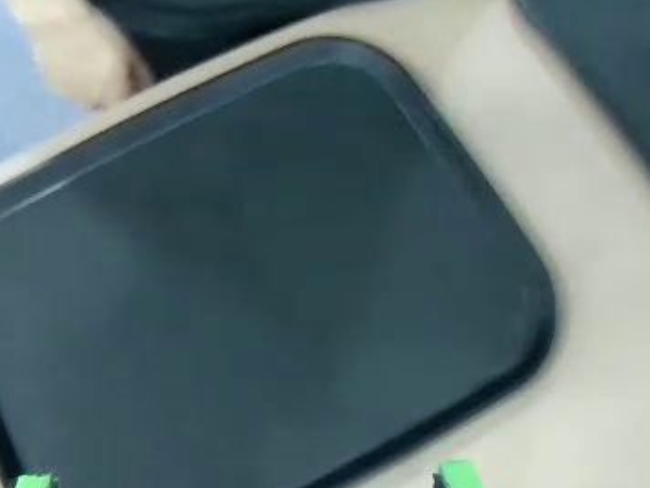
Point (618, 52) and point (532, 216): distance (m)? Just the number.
0.171
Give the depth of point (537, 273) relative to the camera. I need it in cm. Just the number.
38.5
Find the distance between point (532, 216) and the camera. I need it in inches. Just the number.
16.2
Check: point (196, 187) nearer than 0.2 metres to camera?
No.
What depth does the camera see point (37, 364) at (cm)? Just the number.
36.0
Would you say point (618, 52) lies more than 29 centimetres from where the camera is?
Yes.
